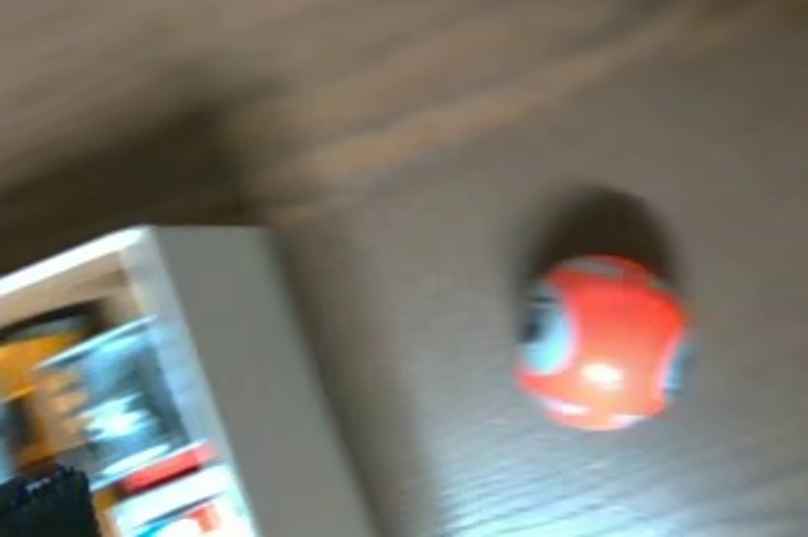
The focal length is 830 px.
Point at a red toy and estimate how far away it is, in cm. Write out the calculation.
Location: (609, 320)
Edges: (589, 429), (623, 258)
Size in the image = sqrt((623 - 589)^2 + (429 - 258)^2) = 174 px
True size: about 5.7 cm
Depth = focal length * true size / size in the image = 830 * 5.7 / 174 = 27.2 cm
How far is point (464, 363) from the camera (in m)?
0.318
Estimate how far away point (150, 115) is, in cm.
33.2
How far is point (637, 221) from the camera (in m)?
0.311
